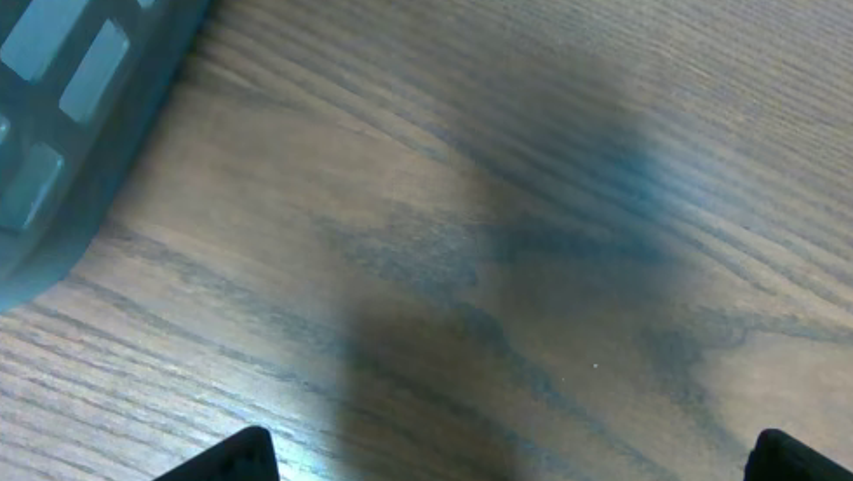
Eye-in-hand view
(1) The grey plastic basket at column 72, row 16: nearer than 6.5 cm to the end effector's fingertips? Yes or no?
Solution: No
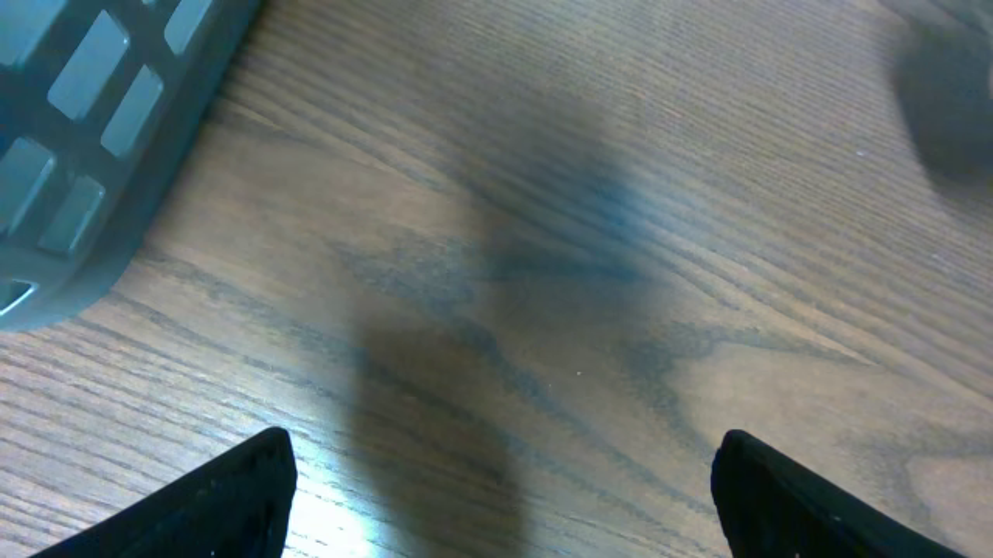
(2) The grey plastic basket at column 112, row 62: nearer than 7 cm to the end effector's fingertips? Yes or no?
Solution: No
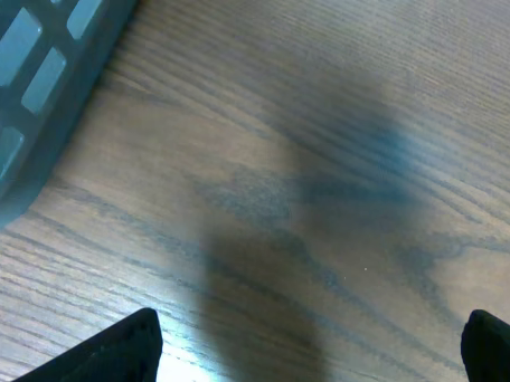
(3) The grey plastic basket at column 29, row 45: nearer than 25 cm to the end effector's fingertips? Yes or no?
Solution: Yes
